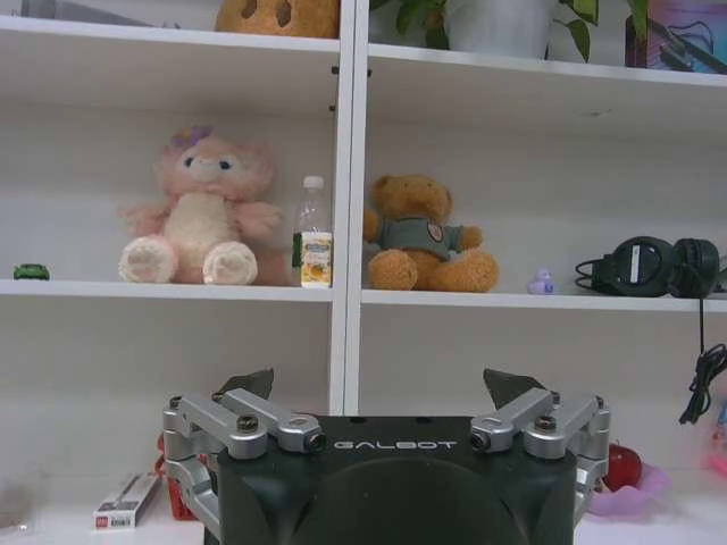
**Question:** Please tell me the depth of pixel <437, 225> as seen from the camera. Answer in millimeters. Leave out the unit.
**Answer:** 759

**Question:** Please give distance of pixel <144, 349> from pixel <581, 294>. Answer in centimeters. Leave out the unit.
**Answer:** 84.0

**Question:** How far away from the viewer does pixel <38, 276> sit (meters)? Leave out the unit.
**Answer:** 0.624

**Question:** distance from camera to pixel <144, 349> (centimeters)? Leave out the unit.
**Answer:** 80.6

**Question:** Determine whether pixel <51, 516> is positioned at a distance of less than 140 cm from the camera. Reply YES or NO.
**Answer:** YES

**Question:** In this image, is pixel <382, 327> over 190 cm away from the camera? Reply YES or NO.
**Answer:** NO

